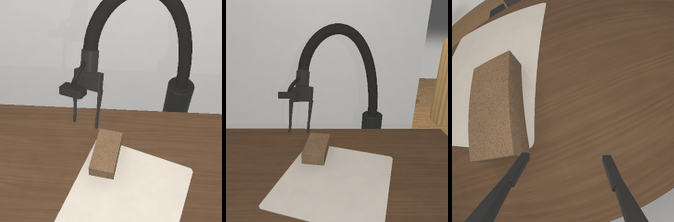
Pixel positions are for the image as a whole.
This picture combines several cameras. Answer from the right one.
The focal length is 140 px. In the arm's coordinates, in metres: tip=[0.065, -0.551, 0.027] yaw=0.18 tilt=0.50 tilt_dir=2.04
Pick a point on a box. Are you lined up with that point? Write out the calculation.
Box: at (497, 111)
Spot straight below the gripper: (571, 157)
Gap right in the picture: about -0.076 m
Gap up in the picture: about 0.044 m
Picture right, in the arm's axes = (cos(yaw), sin(yaw)) = (cos(0.18), sin(0.18)) = (0.984, 0.179)
Picture up, in the arm's axes = (-sin(yaw), cos(yaw)) = (-0.179, 0.984)
Move = gap right * picture right + gap up * picture up = -0.076 * (0.984, 0.179) + 0.044 * (-0.179, 0.984) = (-0.083, 0.030) m
Goal = tip + move = (0.065, -0.551) + (-0.083, 0.030) = (-0.018, -0.521) m
Distance to move = sqrt((-0.083)^2 + 0.030^2) = 0.088 m
Lined up (within 0.02 m)? 0.088 >= 0.02, so no
